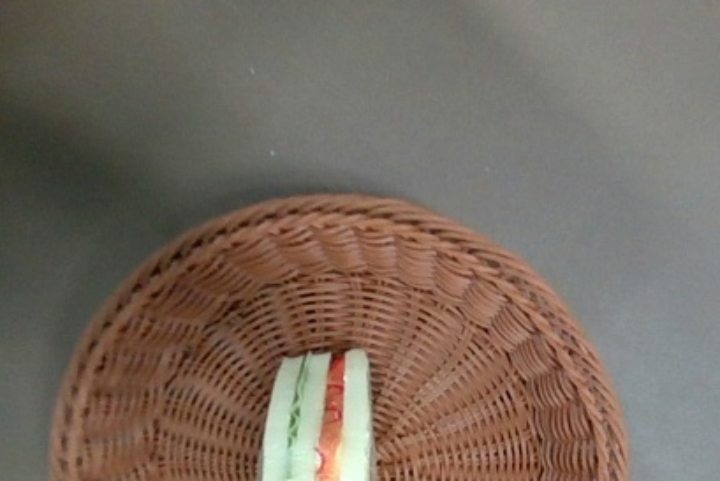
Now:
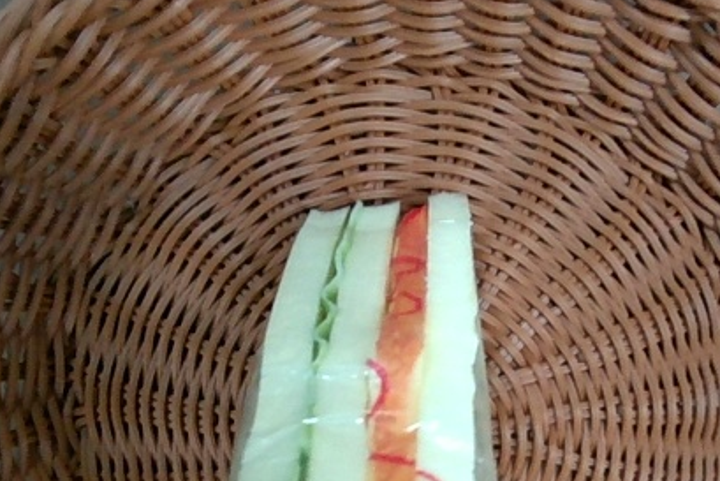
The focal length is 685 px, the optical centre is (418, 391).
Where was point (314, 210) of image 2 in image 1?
[286, 356]
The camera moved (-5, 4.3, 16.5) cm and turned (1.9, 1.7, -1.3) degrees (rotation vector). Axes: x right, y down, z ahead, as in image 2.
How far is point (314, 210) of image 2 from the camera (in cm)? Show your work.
Same point in image 1: (286, 356)
Lens distortion: small
Without the rotation = (286, 356) rotated by (-1.9, -1.7, 1.3) degrees = (266, 375)
Disparity in y = 375 - 210 = 165 px
Pixels from centre = 375 - 391 = -16 px
Depth = (focal length · move down - pixels from centre · move ahead) / disparity = (685 · 4.3 - (-16) · 16.5) / 165 = (2945.5 - (-264)) / 165 = 3209.5 / 165 = 19.5 cm
